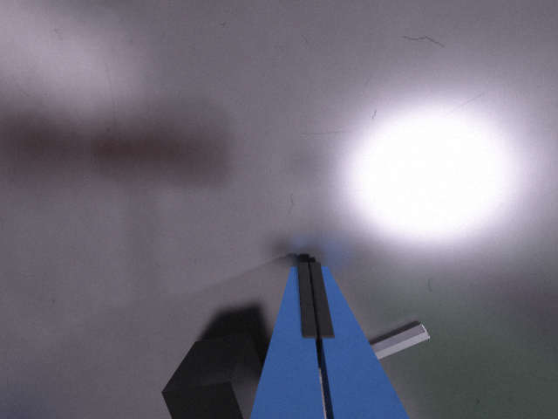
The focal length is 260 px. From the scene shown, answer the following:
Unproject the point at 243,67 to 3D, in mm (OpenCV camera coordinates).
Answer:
(-18, -71, 128)

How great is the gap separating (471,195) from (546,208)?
0.111 feet

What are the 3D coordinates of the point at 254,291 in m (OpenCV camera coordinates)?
(-0.014, 0.047, 0.148)

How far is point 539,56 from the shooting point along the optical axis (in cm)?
11.1

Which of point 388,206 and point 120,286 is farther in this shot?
point 120,286

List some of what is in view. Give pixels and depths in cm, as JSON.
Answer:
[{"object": "block", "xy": [215, 380], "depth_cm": 12.1}]

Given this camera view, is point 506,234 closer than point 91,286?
Yes

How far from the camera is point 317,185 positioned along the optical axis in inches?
5.25

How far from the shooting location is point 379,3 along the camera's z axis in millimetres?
116

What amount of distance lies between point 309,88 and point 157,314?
0.519 feet

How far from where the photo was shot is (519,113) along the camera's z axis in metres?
0.116

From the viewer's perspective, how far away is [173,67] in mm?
133

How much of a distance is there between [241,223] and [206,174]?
0.034 m

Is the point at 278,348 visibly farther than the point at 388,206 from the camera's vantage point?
No

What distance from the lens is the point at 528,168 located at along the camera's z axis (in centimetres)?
11.9

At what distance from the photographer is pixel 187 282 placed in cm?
15.3

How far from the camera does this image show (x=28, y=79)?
0.144 metres

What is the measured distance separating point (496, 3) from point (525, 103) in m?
0.045
